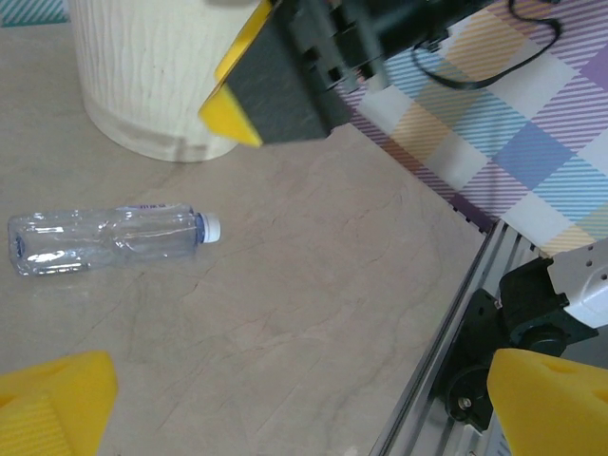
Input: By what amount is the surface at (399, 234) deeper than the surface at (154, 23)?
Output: 0.237 m
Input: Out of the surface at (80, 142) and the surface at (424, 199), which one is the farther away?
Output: The surface at (424, 199)
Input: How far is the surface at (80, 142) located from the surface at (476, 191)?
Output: 0.653 m
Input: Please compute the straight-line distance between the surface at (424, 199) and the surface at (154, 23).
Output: 0.485 m
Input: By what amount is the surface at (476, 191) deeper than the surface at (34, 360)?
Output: 0.405 m
